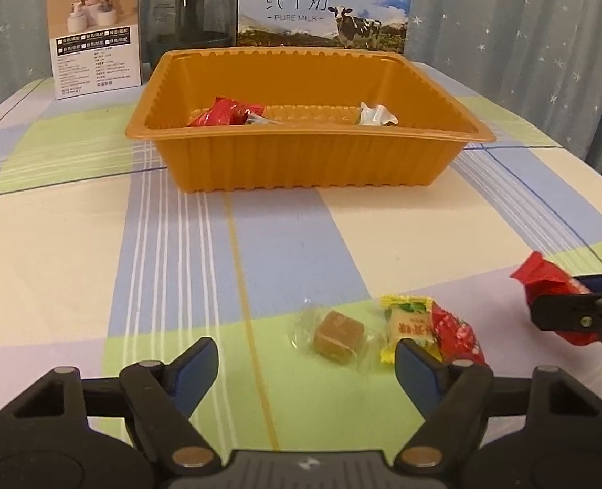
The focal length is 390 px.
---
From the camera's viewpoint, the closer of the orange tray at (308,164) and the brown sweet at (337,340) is the brown sweet.
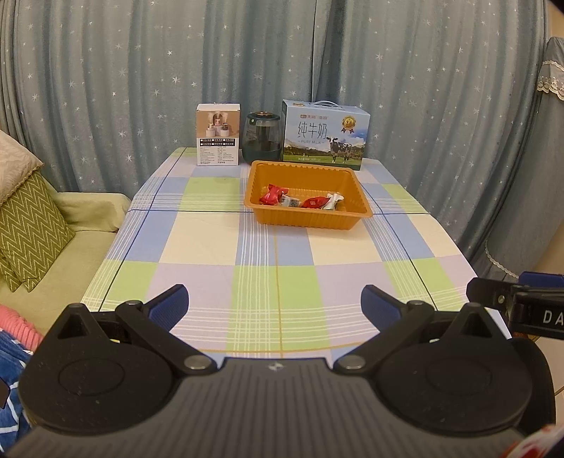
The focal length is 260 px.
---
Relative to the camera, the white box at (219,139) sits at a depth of 77.4 cm.
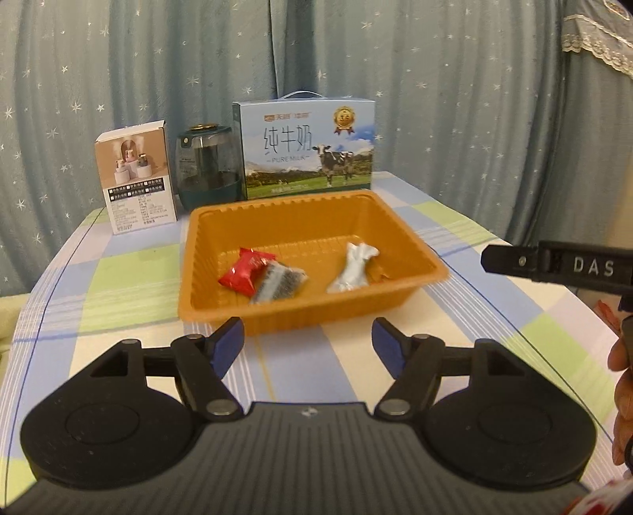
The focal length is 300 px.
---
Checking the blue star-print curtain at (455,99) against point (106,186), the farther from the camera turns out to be the blue star-print curtain at (455,99).
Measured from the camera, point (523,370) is 6.4 cm away.
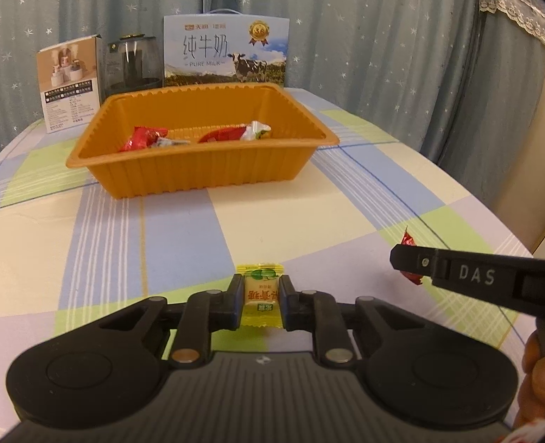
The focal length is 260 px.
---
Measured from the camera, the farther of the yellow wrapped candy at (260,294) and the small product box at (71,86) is the small product box.
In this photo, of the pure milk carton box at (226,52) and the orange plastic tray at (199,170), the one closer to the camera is the orange plastic tray.
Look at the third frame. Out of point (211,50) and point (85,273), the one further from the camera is point (211,50).
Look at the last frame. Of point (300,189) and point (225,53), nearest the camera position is point (300,189).
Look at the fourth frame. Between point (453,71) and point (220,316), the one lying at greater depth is point (453,71).
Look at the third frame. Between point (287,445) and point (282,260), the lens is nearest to point (287,445).
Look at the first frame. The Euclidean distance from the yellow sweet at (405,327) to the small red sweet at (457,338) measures 2.8 cm.
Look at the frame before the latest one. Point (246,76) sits 56.5 cm from the camera.
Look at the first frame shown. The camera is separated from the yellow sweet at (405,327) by 19.2 cm.
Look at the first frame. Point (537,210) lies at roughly 31.5 cm from the camera.
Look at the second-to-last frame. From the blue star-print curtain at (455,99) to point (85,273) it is 116.1 cm.
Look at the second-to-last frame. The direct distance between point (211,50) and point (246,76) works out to 14.9 cm.
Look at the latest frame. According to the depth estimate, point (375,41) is 80.2 cm from the camera.
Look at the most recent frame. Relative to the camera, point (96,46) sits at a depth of 33.3 cm.
